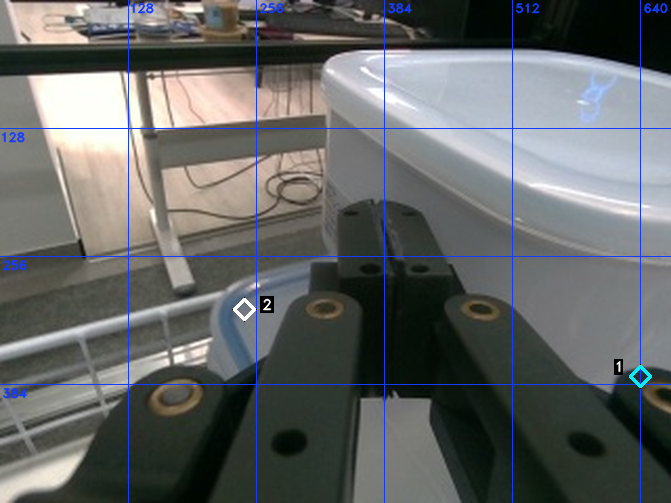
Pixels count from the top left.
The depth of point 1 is 6.2 cm.
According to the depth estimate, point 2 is 13.7 cm from the camera.
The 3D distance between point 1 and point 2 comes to 10.3 cm.
